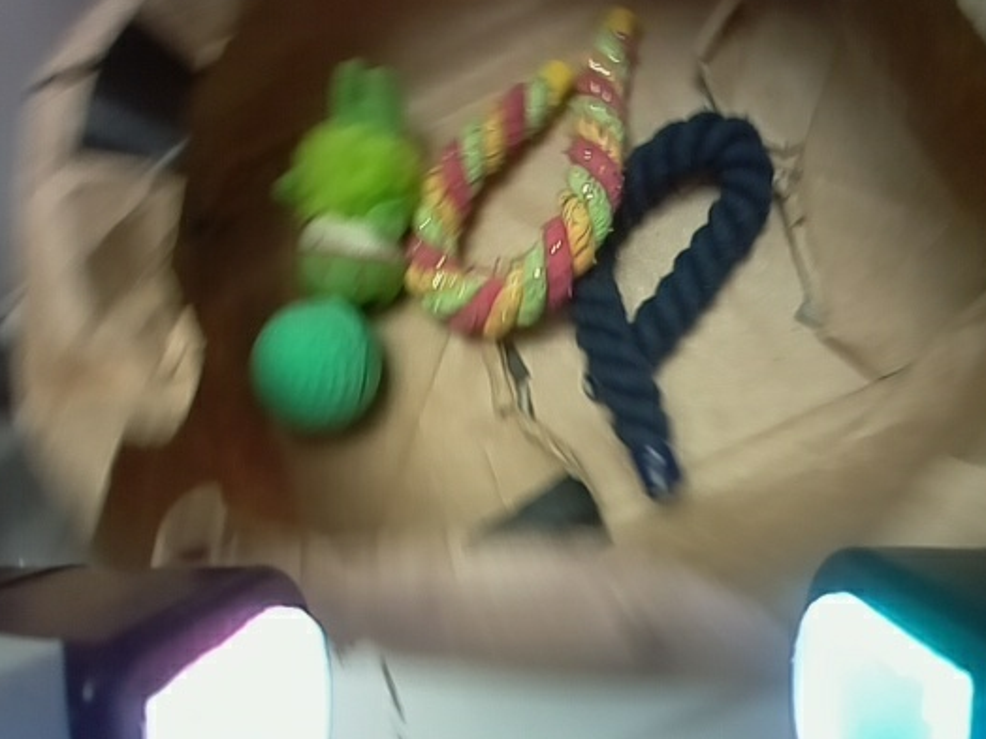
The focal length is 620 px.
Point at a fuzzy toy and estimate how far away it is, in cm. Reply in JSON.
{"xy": [349, 181], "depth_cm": 19.0}
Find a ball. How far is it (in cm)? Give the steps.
Pixel: (318, 363)
Edge pixels: (271, 318), (365, 411)
Span in pixels = √((365 − 271)² + (411 − 318)²) = 132 px
True span ≈ 4.1 cm
Depth = focal length × true span / span in pixels = 620 × 4.1 / 132 = 19.3 cm
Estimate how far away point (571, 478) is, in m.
0.204
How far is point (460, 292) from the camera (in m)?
0.199
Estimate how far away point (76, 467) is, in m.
0.126
